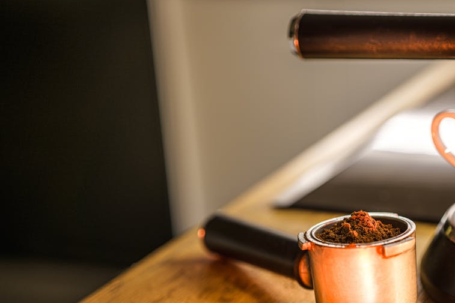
camera range to the copper portafilter basket at pixel (x=331, y=265): 56.1 centimeters
